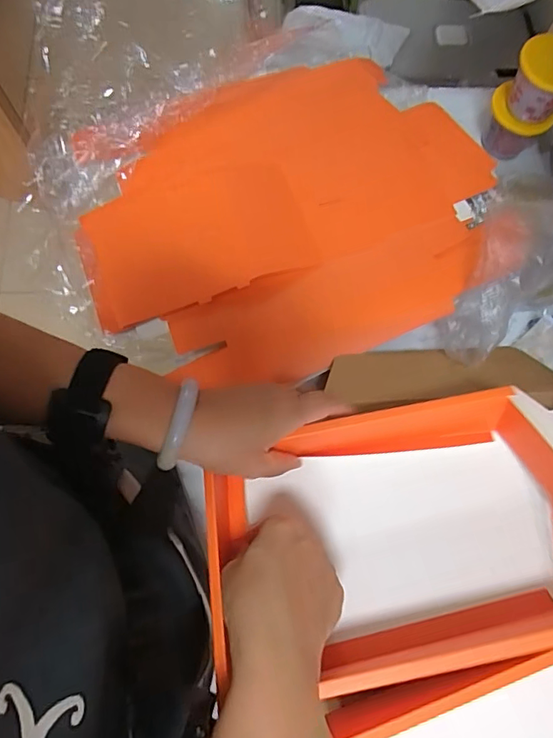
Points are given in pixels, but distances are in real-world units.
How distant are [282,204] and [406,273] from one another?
6.63 inches

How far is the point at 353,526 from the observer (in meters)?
0.385

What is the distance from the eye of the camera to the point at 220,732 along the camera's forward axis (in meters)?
0.238

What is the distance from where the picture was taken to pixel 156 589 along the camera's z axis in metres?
0.339

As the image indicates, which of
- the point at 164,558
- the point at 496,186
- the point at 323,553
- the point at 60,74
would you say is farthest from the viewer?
the point at 496,186

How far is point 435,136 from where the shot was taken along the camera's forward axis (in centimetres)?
60.8

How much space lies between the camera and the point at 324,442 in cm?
38.3

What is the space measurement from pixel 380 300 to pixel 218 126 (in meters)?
0.317

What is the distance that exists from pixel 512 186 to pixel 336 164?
21.1 centimetres

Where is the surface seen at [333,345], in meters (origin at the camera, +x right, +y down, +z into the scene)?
(0.063, -0.026, 0.518)

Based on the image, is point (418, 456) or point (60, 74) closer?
point (418, 456)

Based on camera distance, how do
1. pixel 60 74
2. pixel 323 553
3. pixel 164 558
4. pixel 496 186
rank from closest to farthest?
pixel 323 553 → pixel 164 558 → pixel 60 74 → pixel 496 186

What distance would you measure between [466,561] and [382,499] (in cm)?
7.7

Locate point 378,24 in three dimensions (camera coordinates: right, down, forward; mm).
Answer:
(257, -857, 1176)

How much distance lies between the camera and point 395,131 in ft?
1.950

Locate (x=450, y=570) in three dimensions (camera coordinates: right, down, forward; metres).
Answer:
(0.133, 0.153, 0.363)

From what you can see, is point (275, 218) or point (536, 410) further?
point (275, 218)

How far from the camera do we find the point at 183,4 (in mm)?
469

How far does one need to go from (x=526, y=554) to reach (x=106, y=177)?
598 mm

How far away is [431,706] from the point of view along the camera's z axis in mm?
319

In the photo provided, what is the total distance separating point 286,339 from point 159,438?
226mm

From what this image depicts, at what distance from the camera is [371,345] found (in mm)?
515

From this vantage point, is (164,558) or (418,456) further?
(418,456)
